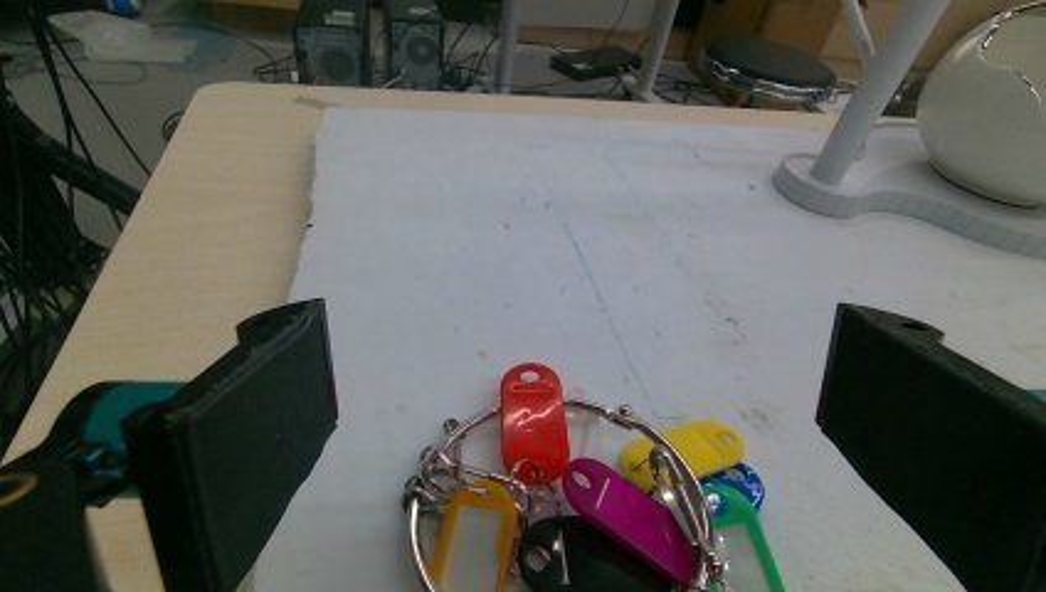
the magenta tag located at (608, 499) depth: 156 mm
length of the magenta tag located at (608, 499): 44 mm
